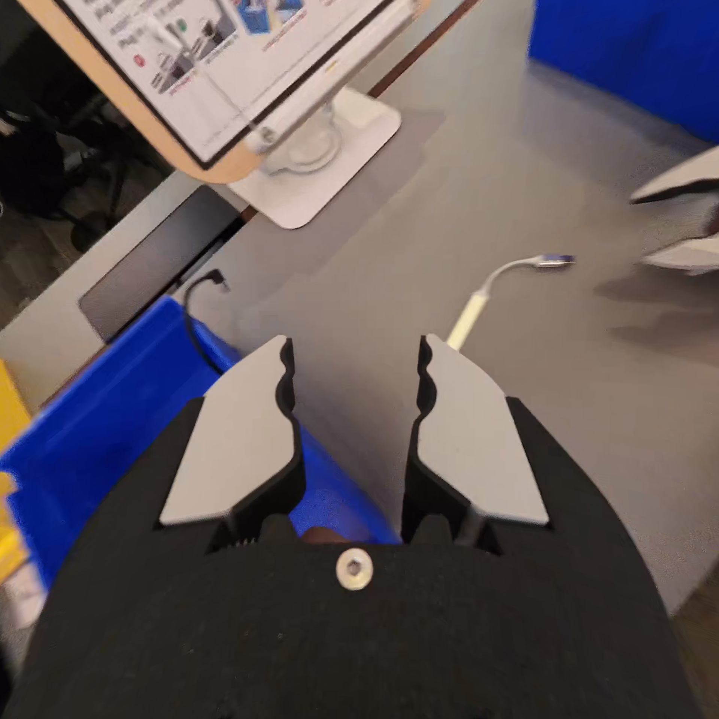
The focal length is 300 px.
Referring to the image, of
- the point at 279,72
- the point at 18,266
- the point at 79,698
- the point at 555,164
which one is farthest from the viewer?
the point at 18,266

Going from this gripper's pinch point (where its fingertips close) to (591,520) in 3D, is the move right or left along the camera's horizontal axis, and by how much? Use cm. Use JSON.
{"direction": "right", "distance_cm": 4.7}

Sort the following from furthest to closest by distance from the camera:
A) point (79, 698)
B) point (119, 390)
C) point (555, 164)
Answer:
1. point (555, 164)
2. point (119, 390)
3. point (79, 698)

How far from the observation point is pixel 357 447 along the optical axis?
12.15 inches

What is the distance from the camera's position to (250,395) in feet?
0.299

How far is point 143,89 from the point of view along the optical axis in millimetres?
225

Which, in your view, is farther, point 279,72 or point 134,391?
point 134,391

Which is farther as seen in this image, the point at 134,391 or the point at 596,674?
the point at 134,391

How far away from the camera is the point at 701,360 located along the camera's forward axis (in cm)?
27.1

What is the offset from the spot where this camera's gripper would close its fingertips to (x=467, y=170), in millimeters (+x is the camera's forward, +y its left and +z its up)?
(229, -135, 224)

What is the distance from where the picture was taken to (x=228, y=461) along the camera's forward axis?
0.233ft

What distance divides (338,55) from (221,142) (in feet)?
0.444

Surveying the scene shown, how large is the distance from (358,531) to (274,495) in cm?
25.7

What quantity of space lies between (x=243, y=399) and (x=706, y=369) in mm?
387

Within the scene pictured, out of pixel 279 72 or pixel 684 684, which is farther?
pixel 279 72

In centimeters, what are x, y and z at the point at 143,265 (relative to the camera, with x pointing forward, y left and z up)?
(43.0, 30.7, 13.4)

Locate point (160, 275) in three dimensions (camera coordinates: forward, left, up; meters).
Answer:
(0.419, 0.277, 0.117)

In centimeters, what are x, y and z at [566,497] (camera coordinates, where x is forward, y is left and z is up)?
(6.4, -4.4, -2.9)

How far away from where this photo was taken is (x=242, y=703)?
0.037 meters

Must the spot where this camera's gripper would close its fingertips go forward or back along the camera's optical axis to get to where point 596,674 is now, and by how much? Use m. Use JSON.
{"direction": "back", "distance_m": 0.104}

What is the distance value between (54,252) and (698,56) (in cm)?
230.9

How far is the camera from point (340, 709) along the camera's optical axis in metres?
0.036

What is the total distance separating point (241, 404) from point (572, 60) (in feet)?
1.804

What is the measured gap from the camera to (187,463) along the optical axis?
70mm

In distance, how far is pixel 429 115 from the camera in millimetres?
407

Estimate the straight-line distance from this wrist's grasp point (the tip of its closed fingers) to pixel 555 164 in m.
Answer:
0.378

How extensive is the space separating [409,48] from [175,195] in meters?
0.412
